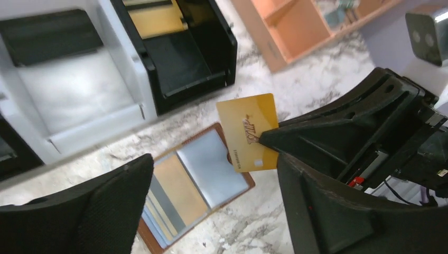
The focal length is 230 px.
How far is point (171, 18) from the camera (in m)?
0.33
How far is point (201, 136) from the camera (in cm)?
31.8
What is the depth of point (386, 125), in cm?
17.6
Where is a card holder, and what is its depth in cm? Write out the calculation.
Position in the image: (196, 182)
Opposite edges: (161, 155), (206, 217)
Apparent size = sqrt((206 - 161)^2 + (217 - 155)^2) = 77 px
True size: about 10.0 cm
Distance = focal length * true size / apparent size = 230 * 10.0 / 77 = 29.9 cm
